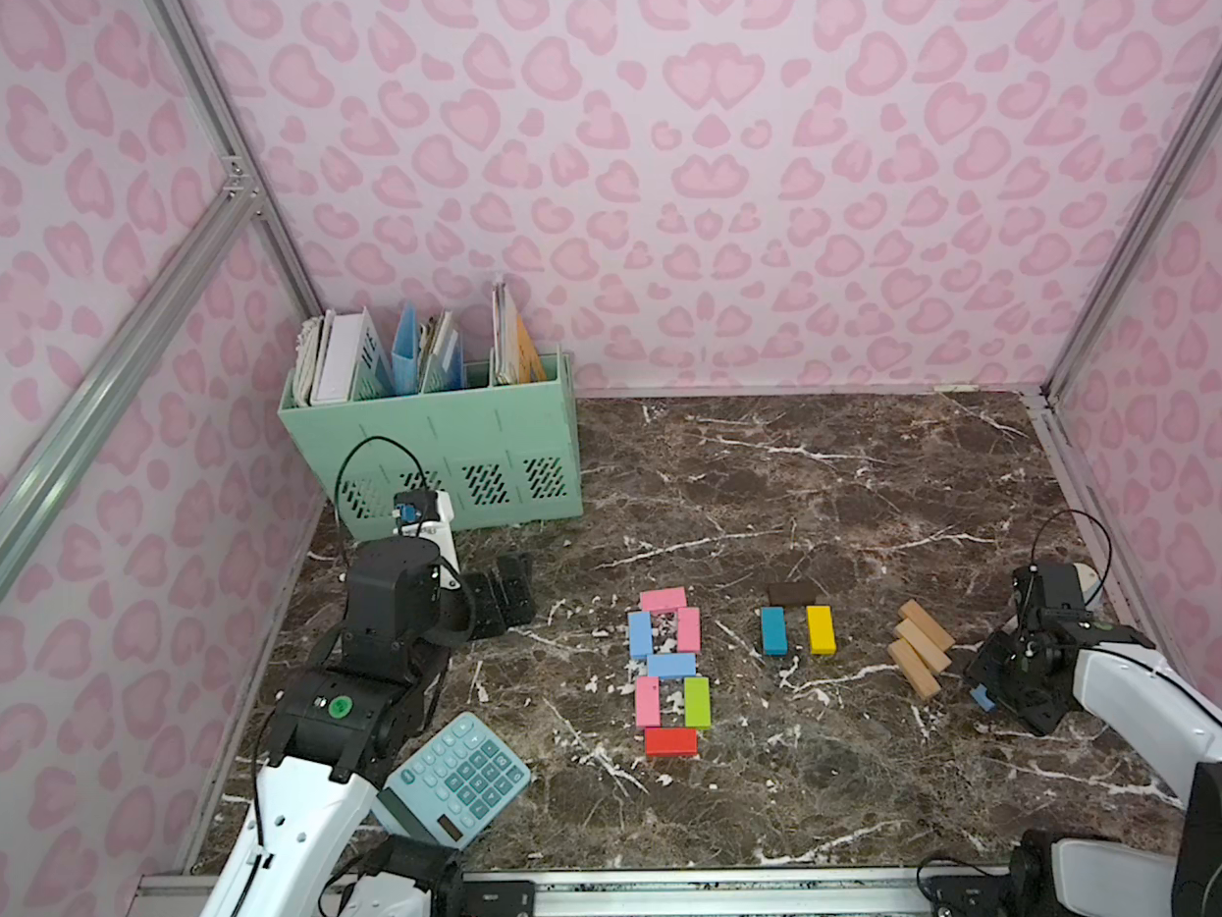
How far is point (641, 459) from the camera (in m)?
1.15
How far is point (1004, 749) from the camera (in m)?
0.86
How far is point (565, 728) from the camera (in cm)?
88.4
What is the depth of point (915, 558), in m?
1.03
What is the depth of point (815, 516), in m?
1.08
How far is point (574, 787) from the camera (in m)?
0.84
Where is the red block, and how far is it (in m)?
(664, 741), 0.867 m
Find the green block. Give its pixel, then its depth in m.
(697, 692), 0.903 m
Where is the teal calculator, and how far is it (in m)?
(454, 786), 0.820 m
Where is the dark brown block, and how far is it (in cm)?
(781, 592), 99.3 cm
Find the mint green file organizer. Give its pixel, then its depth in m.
(505, 452), 0.954 m
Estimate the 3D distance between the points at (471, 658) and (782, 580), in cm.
42.5
